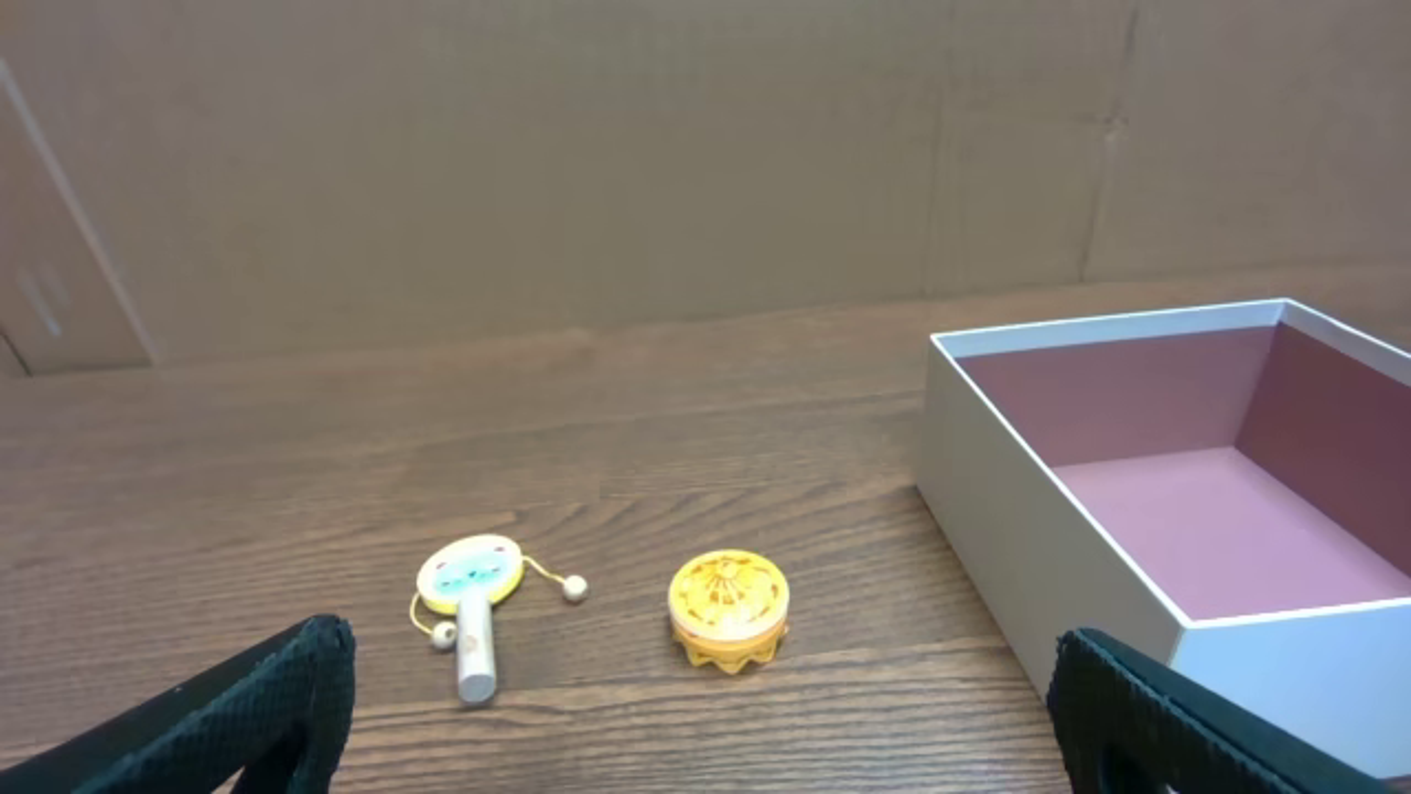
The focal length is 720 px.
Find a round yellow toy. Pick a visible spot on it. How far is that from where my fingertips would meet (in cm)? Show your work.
Where the fingertips would meet: at (699, 653), depth ≈ 9.5 cm
Round yellow toy: at (728, 596), depth ≈ 30.5 cm
Forward = object depth − fingertip depth = 30.5 − 9.5 = 21.0 cm
Right of the fingertips ≈ 1.0 cm
Down from the fingertips ≈ 5.0 cm
Straight-line distance = √(forward² + right² + down²) = √(21.0² + 1.0² + 5.0²) = 21.6 cm
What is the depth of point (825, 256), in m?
0.605
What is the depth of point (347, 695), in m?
0.094
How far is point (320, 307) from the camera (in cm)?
59.4
